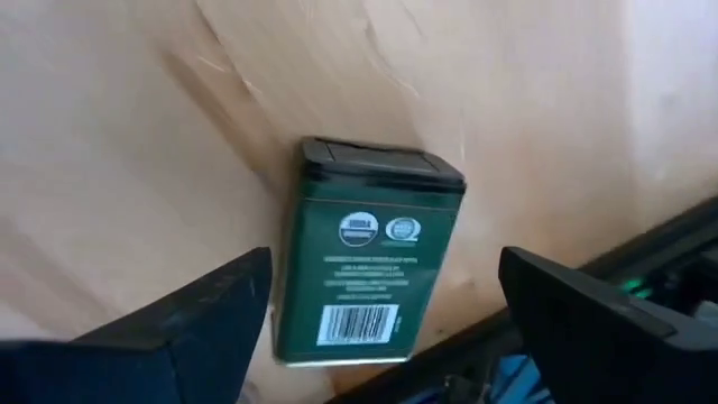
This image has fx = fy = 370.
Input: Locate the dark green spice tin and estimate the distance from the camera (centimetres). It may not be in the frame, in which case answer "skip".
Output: <364, 269>, 13 centimetres
